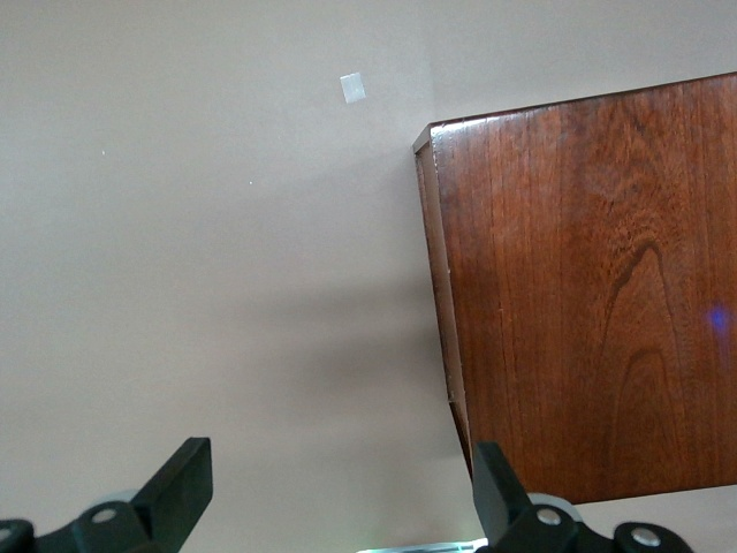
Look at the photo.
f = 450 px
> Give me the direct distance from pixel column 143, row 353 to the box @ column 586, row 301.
53.9 centimetres
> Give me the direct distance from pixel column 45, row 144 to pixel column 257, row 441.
46.3 centimetres
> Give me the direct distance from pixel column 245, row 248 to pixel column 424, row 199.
23.0 centimetres
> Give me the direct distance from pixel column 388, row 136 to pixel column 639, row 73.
29.8 centimetres
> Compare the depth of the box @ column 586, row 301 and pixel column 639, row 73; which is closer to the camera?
The box @ column 586, row 301
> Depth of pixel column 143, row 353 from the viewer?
59.3 centimetres
